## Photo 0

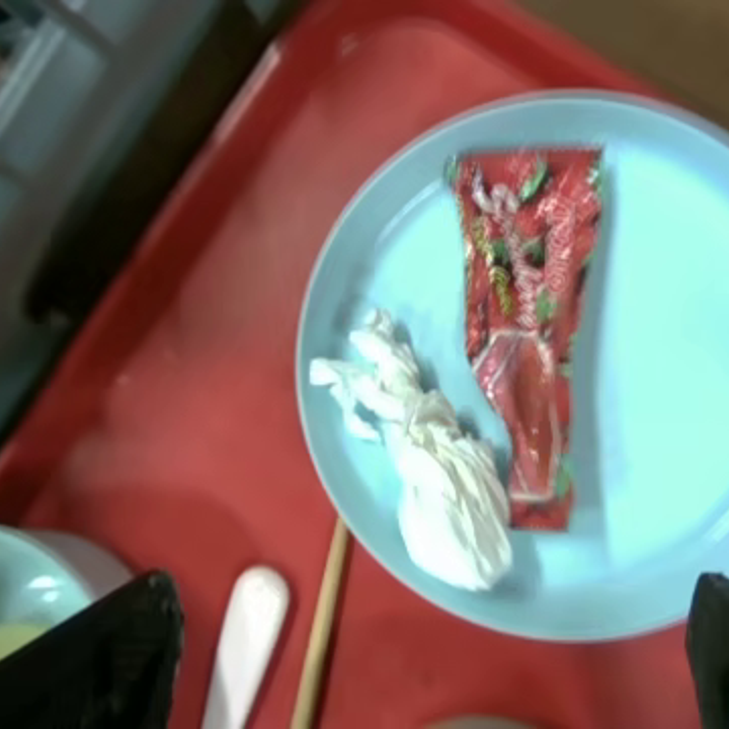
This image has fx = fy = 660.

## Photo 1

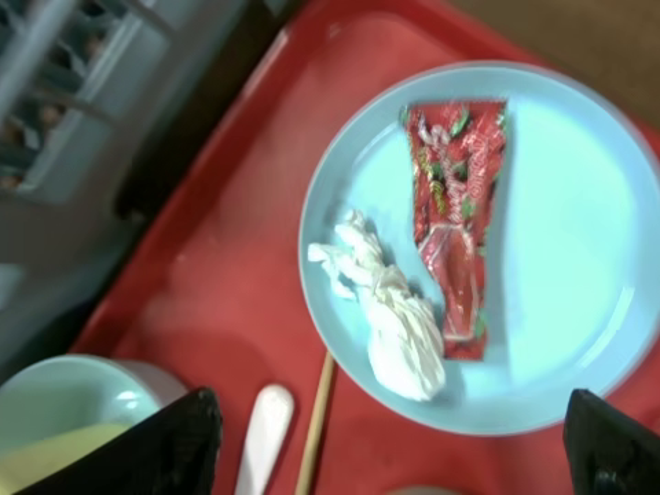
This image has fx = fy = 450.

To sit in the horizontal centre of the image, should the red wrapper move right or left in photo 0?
Left

